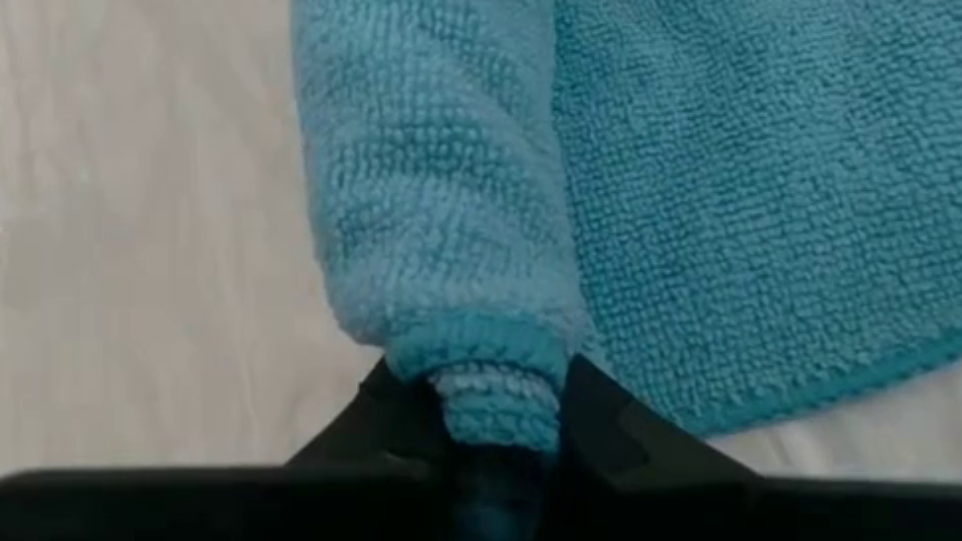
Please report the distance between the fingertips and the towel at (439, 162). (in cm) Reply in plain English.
Straight-line range from the fingertips to the towel at (439, 162): 3.4 cm.
